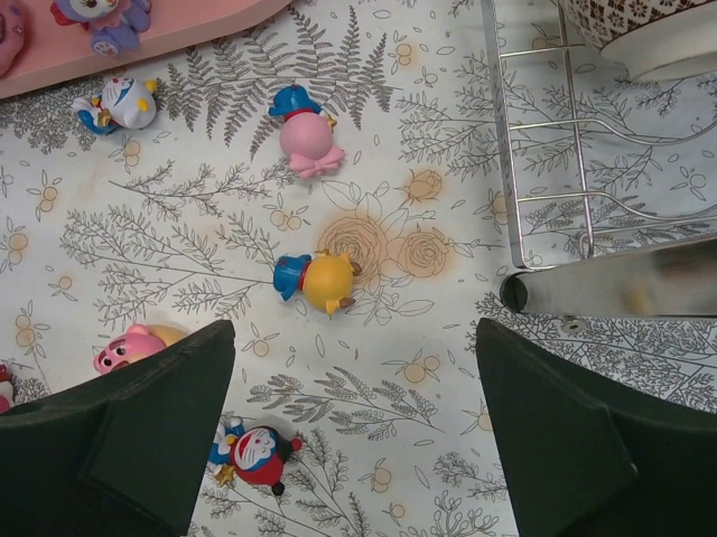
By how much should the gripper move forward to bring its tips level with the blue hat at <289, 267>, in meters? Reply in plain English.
Along the gripper's pointing direction, the blue hat at <289, 267> lies ahead of the fingertips by 0.072 m.
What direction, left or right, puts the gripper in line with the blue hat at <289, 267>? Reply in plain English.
Measured against the claw, the blue hat at <289, 267> lies left.
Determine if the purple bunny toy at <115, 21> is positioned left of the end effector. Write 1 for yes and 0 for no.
1
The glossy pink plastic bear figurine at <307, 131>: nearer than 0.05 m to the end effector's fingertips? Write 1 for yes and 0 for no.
0
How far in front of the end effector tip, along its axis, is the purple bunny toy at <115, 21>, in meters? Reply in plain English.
The remaining forward travel before the fingers are even with the purple bunny toy at <115, 21> is 0.166 m.
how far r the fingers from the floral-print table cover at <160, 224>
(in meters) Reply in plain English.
Distance from the claw tips to the floral-print table cover at <160, 224> is estimated at 0.175 m.
